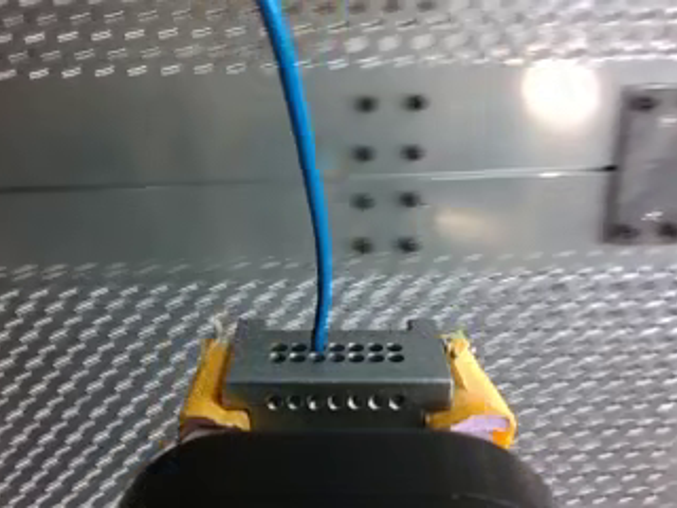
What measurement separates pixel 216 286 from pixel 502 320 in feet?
0.65

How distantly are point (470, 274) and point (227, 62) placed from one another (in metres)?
0.21

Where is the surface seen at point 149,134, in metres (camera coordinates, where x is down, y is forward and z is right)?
(-0.075, 0.399, -0.118)

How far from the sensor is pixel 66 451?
46.1 centimetres

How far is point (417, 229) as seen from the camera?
0.42 m

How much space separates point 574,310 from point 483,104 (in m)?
0.15

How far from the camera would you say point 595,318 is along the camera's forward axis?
443 mm

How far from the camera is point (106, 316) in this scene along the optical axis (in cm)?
43.3

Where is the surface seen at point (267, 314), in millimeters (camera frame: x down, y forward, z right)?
(42, 436, -49)

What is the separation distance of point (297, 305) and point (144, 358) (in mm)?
114

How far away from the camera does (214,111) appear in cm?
39.6

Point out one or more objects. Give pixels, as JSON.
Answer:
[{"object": "small grey connector block", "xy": [337, 375]}]

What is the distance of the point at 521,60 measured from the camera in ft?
1.29

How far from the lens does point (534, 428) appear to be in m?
0.47

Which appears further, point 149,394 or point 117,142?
point 149,394

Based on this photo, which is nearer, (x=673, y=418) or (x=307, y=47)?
(x=307, y=47)

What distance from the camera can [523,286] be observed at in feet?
1.43

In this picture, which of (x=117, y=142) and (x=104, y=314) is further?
(x=104, y=314)
